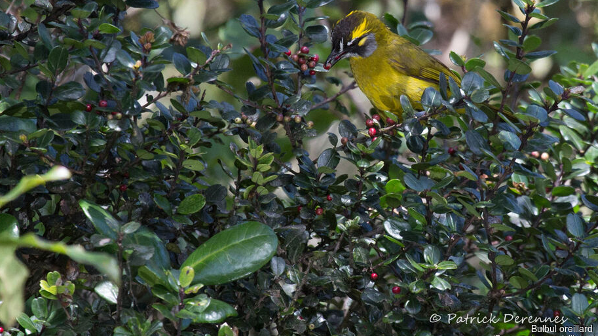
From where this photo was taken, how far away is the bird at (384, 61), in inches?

34.0

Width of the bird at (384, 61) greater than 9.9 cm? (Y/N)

N

